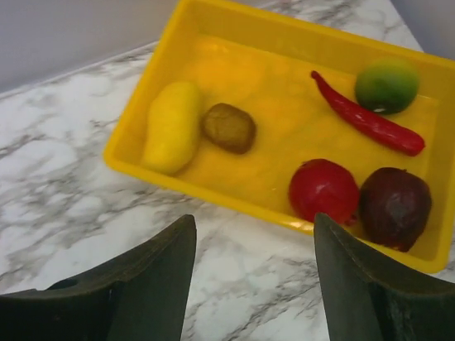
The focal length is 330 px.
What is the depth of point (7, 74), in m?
0.423
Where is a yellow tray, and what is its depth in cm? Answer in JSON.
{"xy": [251, 57], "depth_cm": 45.0}
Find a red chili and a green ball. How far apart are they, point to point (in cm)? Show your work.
Red chili: pixel (398, 137), depth ~ 38.6 cm
Green ball: pixel (386, 86), depth ~ 37.2 cm
Offset in the image plane ~ 6.0 cm
Depth offset = 38.6 - 37.2 = 1.4 cm
Straight-line distance = sqrt(offset in the image plane**2 + depth offset**2) = sqrt(6.0**2 + 1.4**2) = 6.2 cm
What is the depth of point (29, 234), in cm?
38.4
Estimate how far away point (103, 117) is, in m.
0.427
